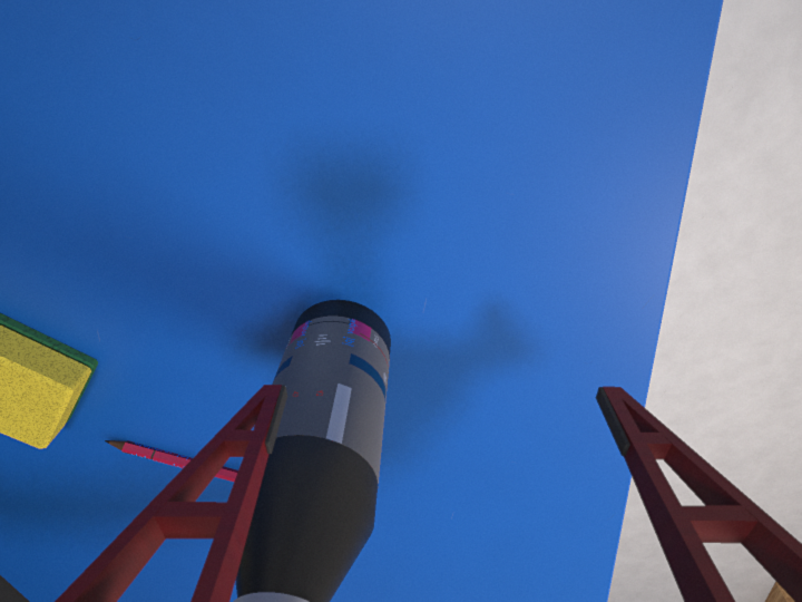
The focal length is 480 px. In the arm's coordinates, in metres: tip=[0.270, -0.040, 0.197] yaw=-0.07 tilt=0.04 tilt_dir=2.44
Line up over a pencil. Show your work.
Pencil: pixel (165, 457)
Where the gripper would land: (433, 220)
Offset right in the picture ≈ -0.167 m
Offset up in the picture ≈ -0.167 m
Picture right, in the arm's axes = (cos(yaw), sin(yaw)) = (cos(-0.07), sin(-0.07)) = (0.998, -0.070)
Picture up, in the arm's axes = (-sin(yaw), cos(yaw)) = (0.070, 0.998)
Move = offset right × picture right + offset up × picture up = -0.167 × (0.998, -0.070) + (-0.167) × (0.070, 0.998) = (-0.178, -0.155) m
Goal = tip + move = (0.270, -0.040) + (-0.178, -0.155) = (0.092, -0.195) m
Distance to move = √((-0.178)² + (-0.155)²) = 0.236 m
Already lined up (within 0.02 m)? 0.236 ≥ 0.02, so no
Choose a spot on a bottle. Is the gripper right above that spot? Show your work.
Bottle: pixel (320, 458)
Where the gripper would land: (433, 220)
Offset right in the picture ≈ -0.038 m
Offset up in the picture ≈ -0.046 m
Picture right, in the arm's axes = (cos(yaw), sin(yaw)) = (cos(-0.07), sin(-0.07)) = (0.998, -0.070)
Picture up, in the arm's axes = (-sin(yaw), cos(yaw)) = (0.070, 0.998)
Move = offset right × picture right + offset up × picture up = -0.038 × (0.998, -0.070) + (-0.046) × (0.070, 0.998) = (-0.041, -0.043) m
Goal = tip + move = (0.270, -0.040) + (-0.041, -0.043) = (0.229, -0.083) m
Distance to move = √((-0.041)² + (-0.043)²) = 0.059 m
Lined up (within 0.02 m)? 0.059 ≥ 0.02, so no
